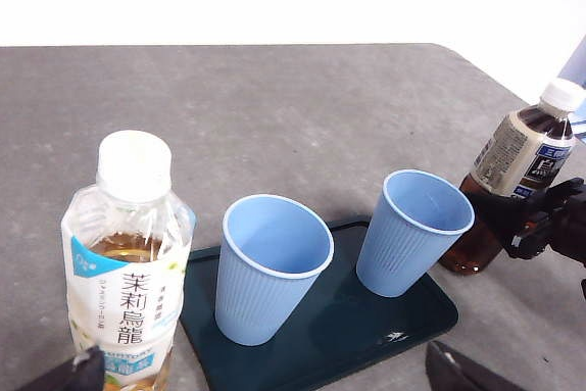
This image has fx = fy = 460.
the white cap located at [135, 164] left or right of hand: Left.
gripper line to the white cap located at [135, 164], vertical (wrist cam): Up: 3.4 centimetres.
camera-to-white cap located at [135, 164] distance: 19.8 centimetres.
